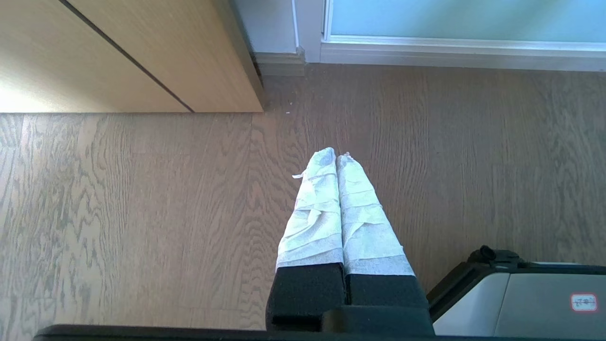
[request] Ranking point [161, 66] and point [337, 80] by distance from the camera, which comes out farther?
[reply] point [337, 80]
[request] Between point [81, 66] and point [86, 103], which is nearer the lens?
[reply] point [81, 66]
[request] What's the camera depth reading for point [19, 150] (centimeters)? No need to be exact.
[reply] 68
